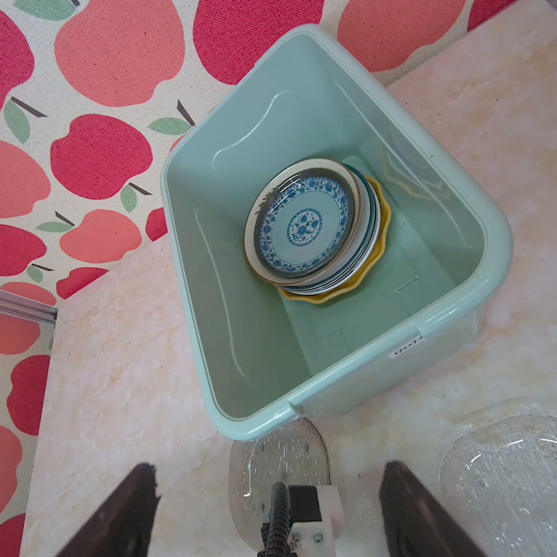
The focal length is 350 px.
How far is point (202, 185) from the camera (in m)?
0.489
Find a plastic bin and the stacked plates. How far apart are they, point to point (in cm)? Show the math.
Plastic bin: pixel (459, 314), depth ≈ 21.0 cm
Stacked plates: pixel (303, 229), depth ≈ 48.2 cm
Gap in the image plane ≈ 11.0 cm
Depth gap = 48.2 - 21.0 = 27.2 cm
Total distance = √(gap in the image plane² + depth gap²) = √(11.0² + 27.2²) = 29.3 cm
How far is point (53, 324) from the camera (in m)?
0.963
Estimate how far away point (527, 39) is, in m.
0.441
